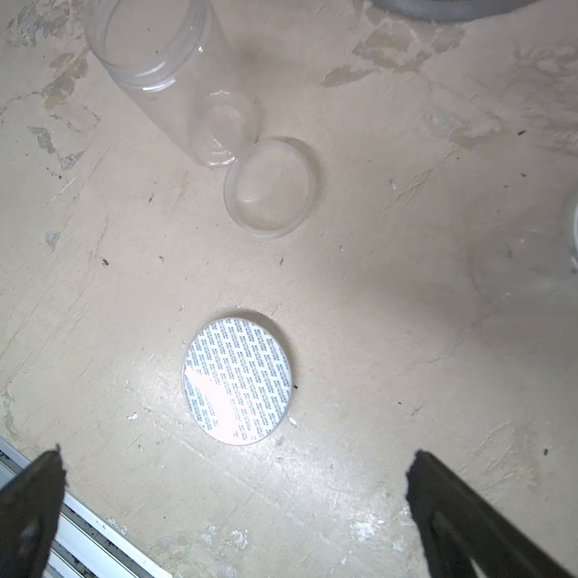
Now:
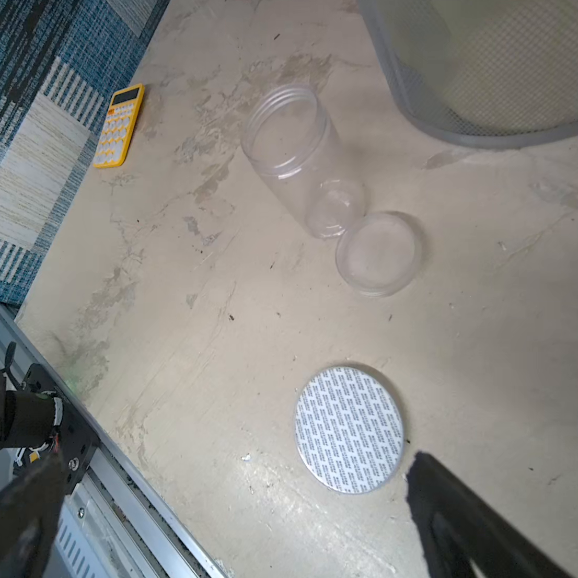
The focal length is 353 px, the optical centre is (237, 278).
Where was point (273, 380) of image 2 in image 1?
[158, 333]
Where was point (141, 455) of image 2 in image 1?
[9, 425]
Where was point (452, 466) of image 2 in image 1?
[334, 407]
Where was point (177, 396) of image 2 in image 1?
[46, 357]
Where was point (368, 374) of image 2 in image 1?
[259, 324]
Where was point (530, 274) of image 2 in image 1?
[415, 216]
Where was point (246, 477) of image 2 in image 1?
[134, 436]
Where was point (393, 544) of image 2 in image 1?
[280, 482]
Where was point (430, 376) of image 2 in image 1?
[318, 322]
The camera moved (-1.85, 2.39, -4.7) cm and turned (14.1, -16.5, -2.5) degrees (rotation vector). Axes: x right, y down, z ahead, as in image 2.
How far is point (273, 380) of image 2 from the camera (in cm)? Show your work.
Match in image 1: (158, 333)
Lens distortion: small, but non-square pixels can throw off triangulation
Estimated depth: about 32.3 cm
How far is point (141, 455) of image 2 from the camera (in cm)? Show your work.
Match in image 1: (9, 425)
Lens distortion: small, but non-square pixels can throw off triangulation
Estimated depth: about 37.9 cm
